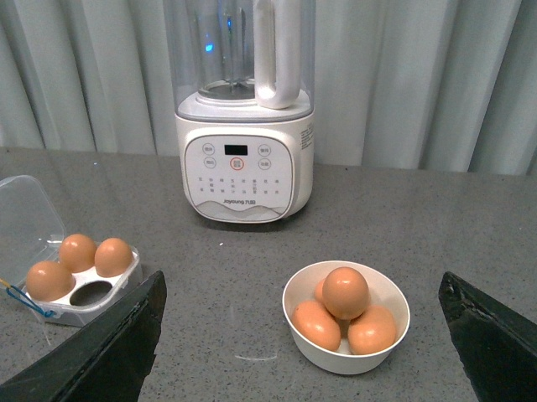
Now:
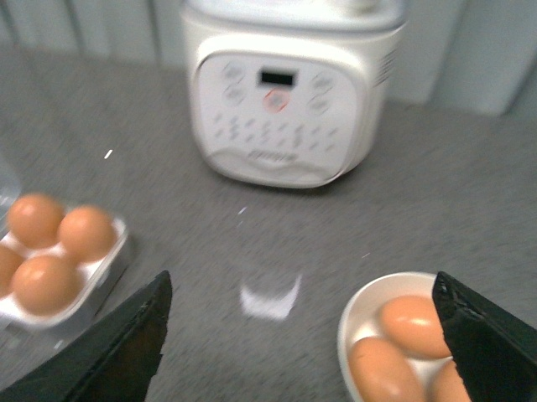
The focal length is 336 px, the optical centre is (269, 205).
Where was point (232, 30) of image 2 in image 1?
[207, 124]
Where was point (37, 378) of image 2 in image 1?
on the gripper
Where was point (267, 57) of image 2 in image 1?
[228, 137]
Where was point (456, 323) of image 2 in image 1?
on the gripper
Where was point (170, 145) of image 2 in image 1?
[167, 207]
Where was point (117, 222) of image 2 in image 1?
[133, 250]
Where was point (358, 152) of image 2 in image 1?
[298, 195]
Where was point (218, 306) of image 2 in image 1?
[205, 301]
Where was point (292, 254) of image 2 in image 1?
[257, 267]
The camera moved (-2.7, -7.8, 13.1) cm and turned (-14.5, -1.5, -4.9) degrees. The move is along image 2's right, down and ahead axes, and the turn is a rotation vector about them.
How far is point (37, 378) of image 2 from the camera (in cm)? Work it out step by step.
Match in image 1: it moves with the camera, so can't triangulate
Estimated depth ~ 6.1 cm
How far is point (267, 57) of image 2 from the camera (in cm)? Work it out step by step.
Match in image 1: (228, 137)
Lens distortion: small
Without the rotation = (228, 137) rotated by (14.5, 1.5, 4.9) degrees = (244, 39)
Shift in x = 244 - 267 = -23 px
Pixels from centre = 244 - 269 = -25 px
Depth = (focal length * move right - pixels from centre * move ahead) / shift = (336 * (-2.7) - (-25) * 13.1) / (-23) = (-907.2 - (-327.5)) / (-23) = -579.7 / (-23) = 25.2 cm
